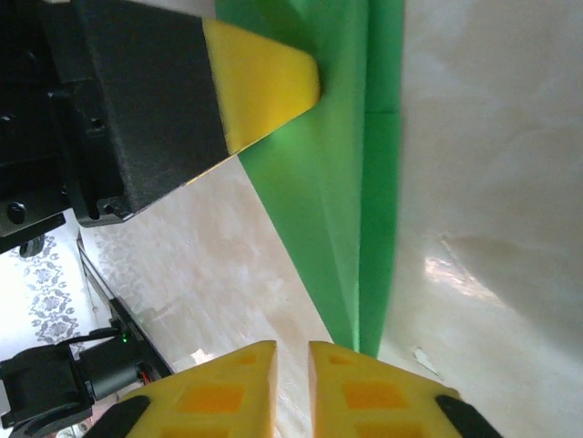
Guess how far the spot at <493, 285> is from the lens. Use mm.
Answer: 97
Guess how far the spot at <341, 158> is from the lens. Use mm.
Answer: 124
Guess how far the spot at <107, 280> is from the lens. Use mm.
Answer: 527
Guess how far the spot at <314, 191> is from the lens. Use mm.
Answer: 139
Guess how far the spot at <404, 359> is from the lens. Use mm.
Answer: 128
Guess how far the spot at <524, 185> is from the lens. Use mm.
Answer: 85
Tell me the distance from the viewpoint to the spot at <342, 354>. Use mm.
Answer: 80
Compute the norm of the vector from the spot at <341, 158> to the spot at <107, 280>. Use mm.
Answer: 508
